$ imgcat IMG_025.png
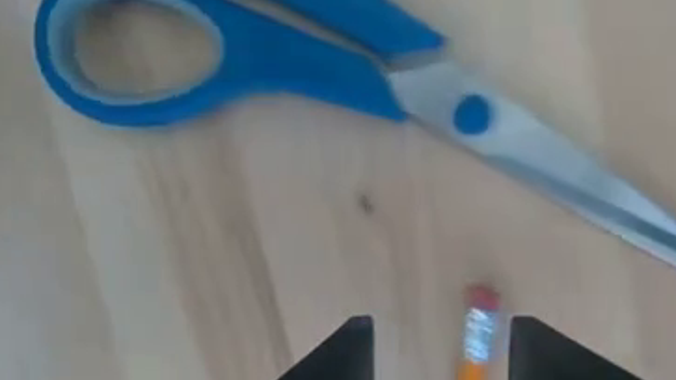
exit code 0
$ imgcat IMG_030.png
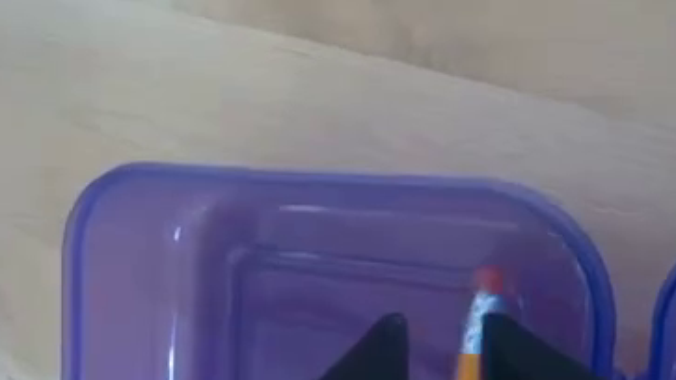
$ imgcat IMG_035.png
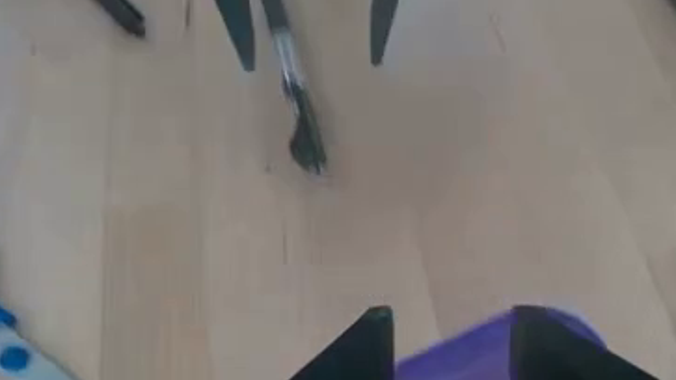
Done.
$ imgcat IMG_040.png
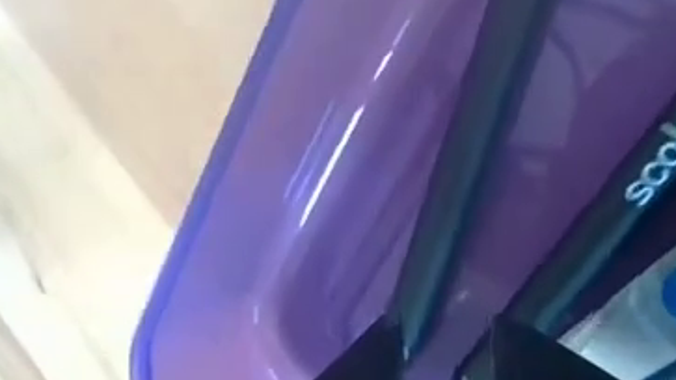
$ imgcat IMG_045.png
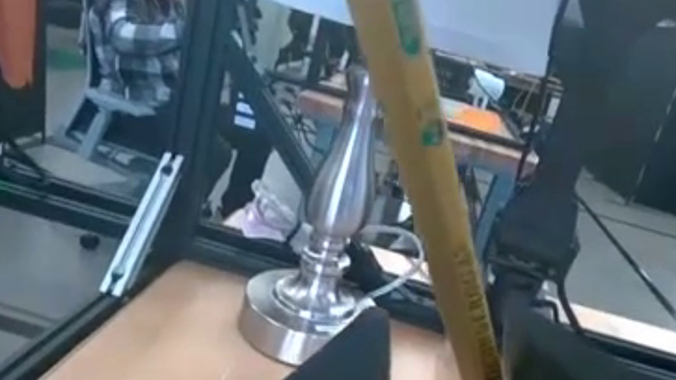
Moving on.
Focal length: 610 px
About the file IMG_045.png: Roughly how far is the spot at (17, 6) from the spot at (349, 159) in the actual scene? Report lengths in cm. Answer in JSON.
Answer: {"estimate_cm": 282.4}
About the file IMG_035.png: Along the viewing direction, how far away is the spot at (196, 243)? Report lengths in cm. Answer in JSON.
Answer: {"estimate_cm": 28.0}
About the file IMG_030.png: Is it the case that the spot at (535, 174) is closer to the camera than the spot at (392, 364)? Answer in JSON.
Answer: {"estimate": false}
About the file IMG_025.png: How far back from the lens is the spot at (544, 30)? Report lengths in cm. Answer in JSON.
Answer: {"estimate_cm": 14.8}
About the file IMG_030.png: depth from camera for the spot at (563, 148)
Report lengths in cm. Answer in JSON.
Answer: {"estimate_cm": 14.1}
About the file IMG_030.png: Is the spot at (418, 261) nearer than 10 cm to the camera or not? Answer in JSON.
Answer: {"estimate": false}
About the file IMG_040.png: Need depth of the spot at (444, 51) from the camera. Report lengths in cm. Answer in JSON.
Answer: {"estimate_cm": 12.5}
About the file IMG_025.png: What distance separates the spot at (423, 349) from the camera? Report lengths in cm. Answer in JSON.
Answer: {"estimate_cm": 15.8}
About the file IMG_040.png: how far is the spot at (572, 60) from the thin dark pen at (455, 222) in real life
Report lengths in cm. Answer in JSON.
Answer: {"estimate_cm": 3.8}
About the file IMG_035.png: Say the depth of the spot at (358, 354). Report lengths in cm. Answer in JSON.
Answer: {"estimate_cm": 8.3}
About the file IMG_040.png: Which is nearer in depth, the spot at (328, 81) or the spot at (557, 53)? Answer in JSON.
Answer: {"estimate": "spot at (557, 53)"}
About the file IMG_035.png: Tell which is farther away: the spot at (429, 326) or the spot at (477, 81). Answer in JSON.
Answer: {"estimate": "spot at (477, 81)"}
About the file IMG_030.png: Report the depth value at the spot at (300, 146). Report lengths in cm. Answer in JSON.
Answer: {"estimate_cm": 18.0}
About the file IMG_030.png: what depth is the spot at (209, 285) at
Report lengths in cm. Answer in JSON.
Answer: {"estimate_cm": 18.9}
